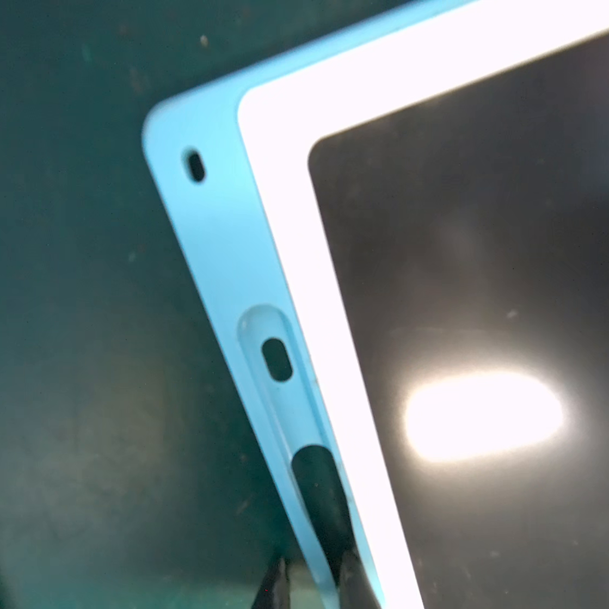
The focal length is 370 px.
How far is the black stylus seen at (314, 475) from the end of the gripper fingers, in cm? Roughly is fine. 3 cm
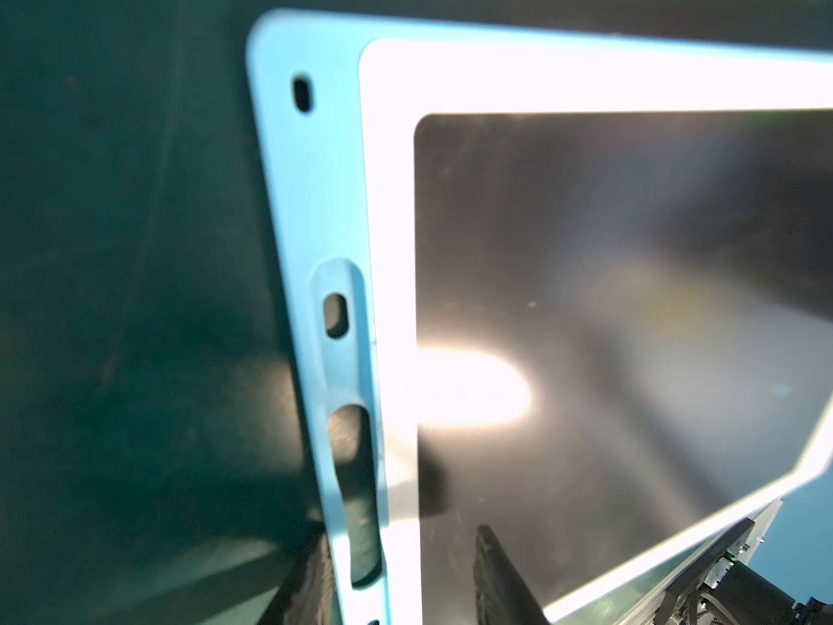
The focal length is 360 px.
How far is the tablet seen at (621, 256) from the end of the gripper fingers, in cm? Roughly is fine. 9 cm
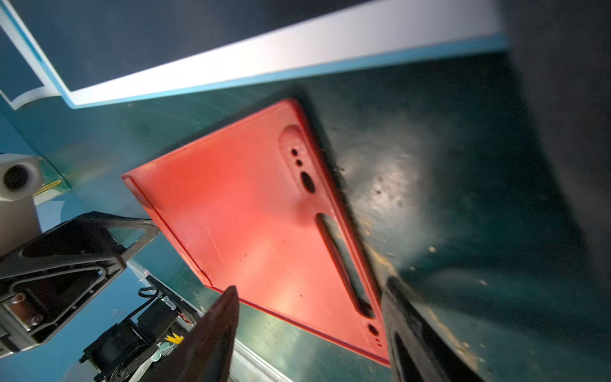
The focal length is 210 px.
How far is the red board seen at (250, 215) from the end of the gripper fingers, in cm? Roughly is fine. 5 cm
